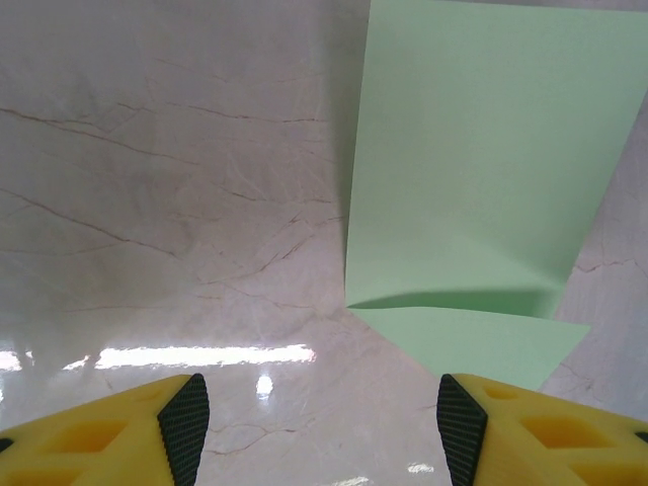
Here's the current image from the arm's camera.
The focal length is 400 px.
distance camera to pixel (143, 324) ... 0.116 m
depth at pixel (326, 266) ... 0.142 m
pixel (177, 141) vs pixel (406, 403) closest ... pixel (177, 141)
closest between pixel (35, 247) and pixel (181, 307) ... pixel (35, 247)
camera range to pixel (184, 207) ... 0.114 m
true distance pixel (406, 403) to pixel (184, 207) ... 0.132 m
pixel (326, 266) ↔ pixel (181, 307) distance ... 0.051 m
